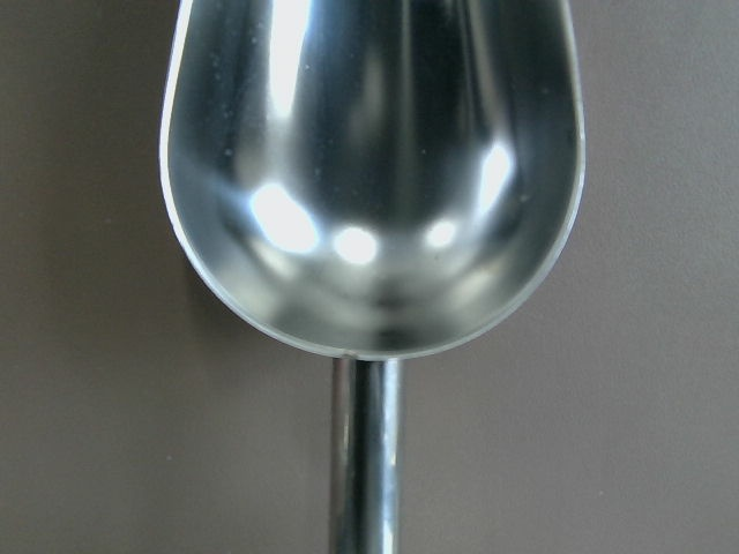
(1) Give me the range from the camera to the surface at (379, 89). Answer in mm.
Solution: 145 mm
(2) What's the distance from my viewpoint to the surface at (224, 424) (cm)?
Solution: 18.2 cm
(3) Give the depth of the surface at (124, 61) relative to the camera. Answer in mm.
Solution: 157 mm
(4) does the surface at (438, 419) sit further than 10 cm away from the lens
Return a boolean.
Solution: true
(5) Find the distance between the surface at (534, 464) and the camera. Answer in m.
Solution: 0.190 m
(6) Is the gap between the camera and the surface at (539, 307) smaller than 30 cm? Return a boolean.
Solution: true
